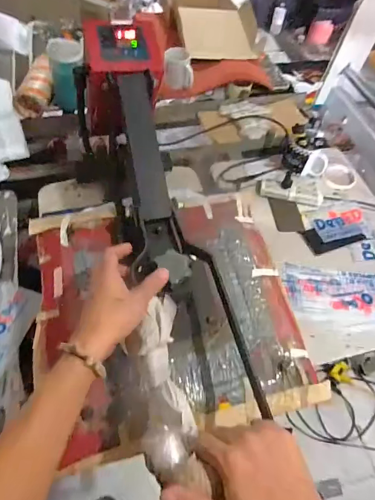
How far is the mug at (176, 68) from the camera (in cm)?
115.2
